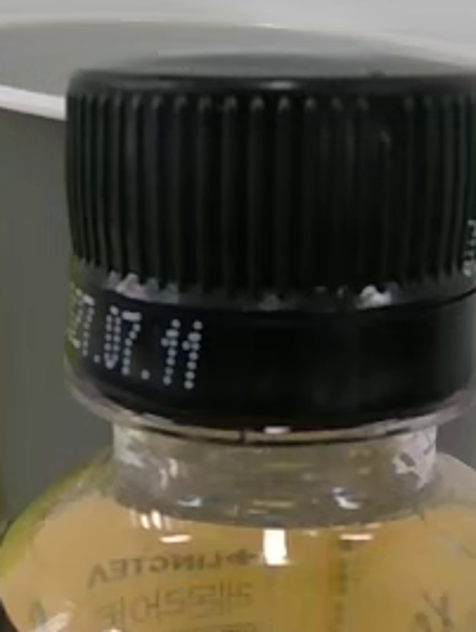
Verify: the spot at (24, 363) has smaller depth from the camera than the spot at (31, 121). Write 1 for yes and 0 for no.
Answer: 0
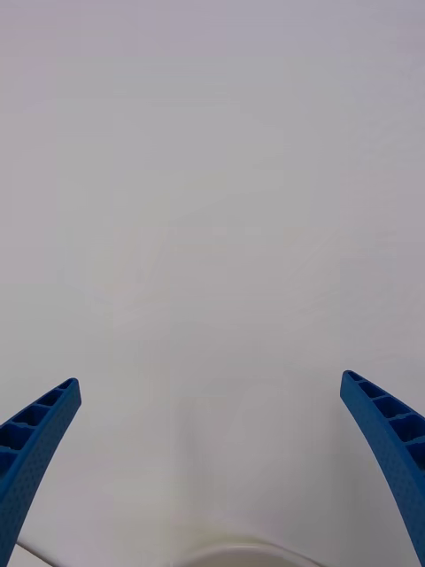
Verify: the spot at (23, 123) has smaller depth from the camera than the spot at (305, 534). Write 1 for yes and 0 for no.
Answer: 0
